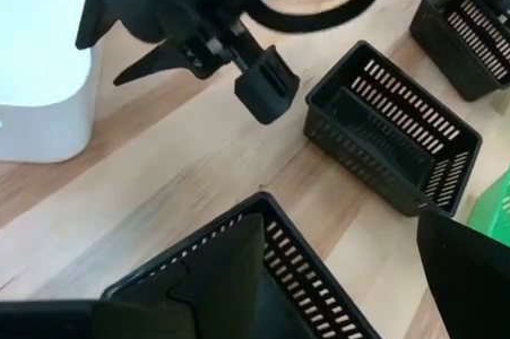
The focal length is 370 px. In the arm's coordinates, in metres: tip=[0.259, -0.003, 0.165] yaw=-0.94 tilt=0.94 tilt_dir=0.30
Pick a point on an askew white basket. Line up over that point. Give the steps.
Askew white basket: pixel (17, 72)
Going straight down, the gripper lands at: (215, 311)
Error right in the image ~ -0.168 m
Error up in the image ~ 0.156 m
Image right, in the arm's axes = (cos(yaw), sin(yaw)) = (cos(-0.94), sin(-0.94)) = (0.590, -0.808)
Image up, in the arm's axes = (-sin(yaw), cos(yaw)) = (0.808, 0.590)
Move = error right * image right + error up * image up = -0.168 * (0.590, -0.808) + 0.156 * (0.808, 0.590) = (0.027, 0.228) m
Target = tip + move = (0.259, -0.003) + (0.027, 0.228) = (0.286, 0.225) m
Length of the move = sqrt(0.027**2 + 0.228**2) = 0.230 m
Already lined up (within 0.02 m)? 0.230 >= 0.02, so no
